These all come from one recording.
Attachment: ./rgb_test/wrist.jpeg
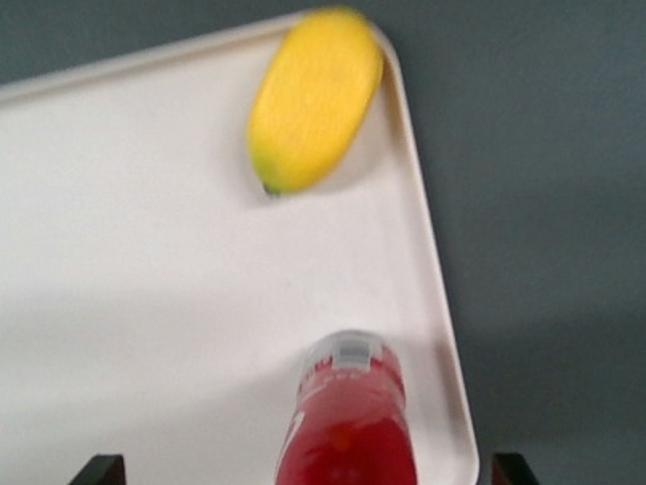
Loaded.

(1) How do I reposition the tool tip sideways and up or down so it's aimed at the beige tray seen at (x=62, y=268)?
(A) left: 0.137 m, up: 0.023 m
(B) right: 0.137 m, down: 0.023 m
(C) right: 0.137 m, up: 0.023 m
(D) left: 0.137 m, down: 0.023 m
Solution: (A) left: 0.137 m, up: 0.023 m
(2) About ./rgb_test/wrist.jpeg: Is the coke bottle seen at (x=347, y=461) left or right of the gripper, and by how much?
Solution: Right: 0.012 m
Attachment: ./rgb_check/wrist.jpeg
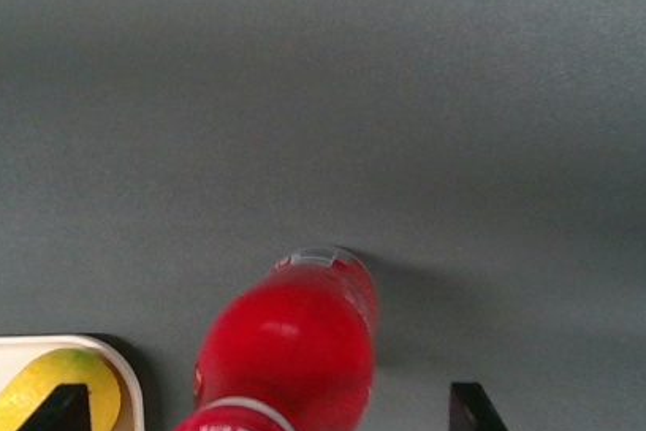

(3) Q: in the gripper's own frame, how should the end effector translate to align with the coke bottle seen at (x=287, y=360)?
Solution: Right: 0.006 m, up: 0.011 m
